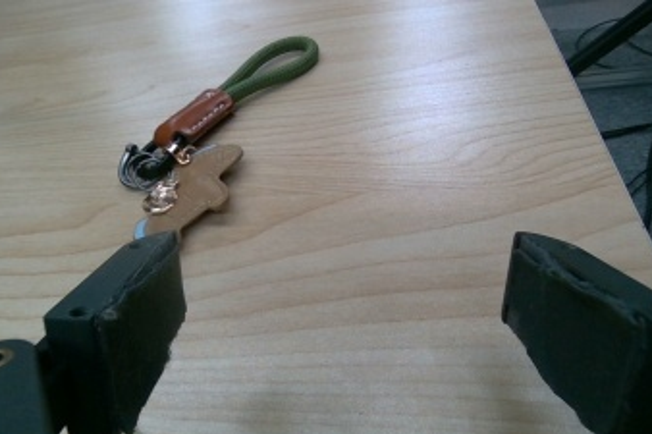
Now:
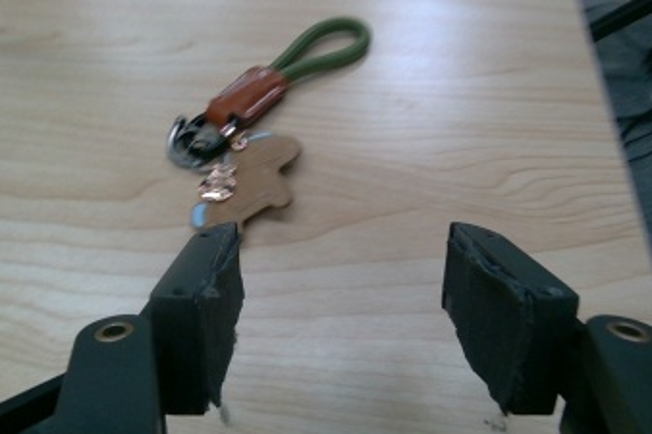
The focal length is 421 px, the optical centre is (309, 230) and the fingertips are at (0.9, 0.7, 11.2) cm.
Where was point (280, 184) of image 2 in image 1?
[219, 188]
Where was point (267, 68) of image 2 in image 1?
[216, 89]
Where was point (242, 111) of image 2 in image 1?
[186, 130]
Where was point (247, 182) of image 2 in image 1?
[188, 191]
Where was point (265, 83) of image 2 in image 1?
[211, 103]
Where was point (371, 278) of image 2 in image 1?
[315, 268]
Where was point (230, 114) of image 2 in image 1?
[174, 135]
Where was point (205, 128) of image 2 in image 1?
[156, 151]
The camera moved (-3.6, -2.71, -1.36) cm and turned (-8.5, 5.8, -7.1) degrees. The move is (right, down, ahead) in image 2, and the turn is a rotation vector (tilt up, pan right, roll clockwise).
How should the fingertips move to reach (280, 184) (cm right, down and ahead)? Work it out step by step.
Same point in image 1: (219, 188)
Lens distortion: small
Corrected for the turn = (219, 188) rotated by (8.5, -5.8, 7.1) degrees = (180, 107)
Shift in x = 180 - 280 = -100 px
Pixels from centre = 180 - 309 = -129 px
Depth = (focal length * move right - pixels from centre * move ahead) / shift = (421 * (-3.6) - (-129) * (-1.36)) / (-100) = (-1515.6 - 175.44) / (-100) = -1691.04 / (-100) = 16.9 cm
Right of the camera = (x - centre x) * depth / focal length = (280 - 309) * 16.9 / 421 = -1.2 cm
Down from the camera = (y - centre y) * depth / focal length = (184 - 230) * 16.9 / 421 = -1.8 cm
Offset = (right, down, depth) - fingertips = (-1.2, -1.8, 16.9) - (0.9, 0.7, 11.2) = (-2.1, -2.5, 5.7) cm
Between the fingers? no
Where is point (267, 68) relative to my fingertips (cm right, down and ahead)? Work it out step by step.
Same point in image 1: (216, 89)
Lens distortion: small
Corrected for the turn = (216, 89) rotated by (8.5, -5.8, 7.1) degrees = (186, -4)
Shift in x = 186 - 267 = -81 px
Pixels from centre = 186 - 309 = -123 px
Depth = (focal length * move right - pixels from centre * move ahead) / shift = (421 * (-3.6) - (-123) * (-1.36)) / (-81) = (-1515.6 - 167.28) / (-81) = -1682.88 / (-81) = 20.8 cm
Right of the camera = (x - centre x) * depth / focal length = (267 - 309) * 20.8 / 421 = -2.1 cm
Down from the camera = (y - centre y) * depth / focal length = (68 - 230) * 20.8 / 421 = -8.0 cm
Offset = (right, down, depth) - fingertips = (-2.1, -8.0, 20.8) - (0.9, 0.7, 11.2) = (-3.0, -8.7, 9.6) cm
Between the fingers? no
